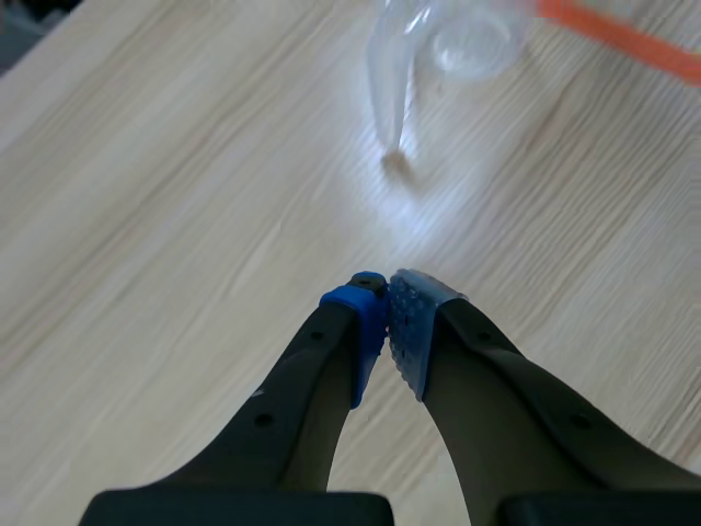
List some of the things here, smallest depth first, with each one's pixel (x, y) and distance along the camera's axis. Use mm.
- orange strap: [656, 53], 267 mm
- clear plastic object: [468, 39], 295 mm

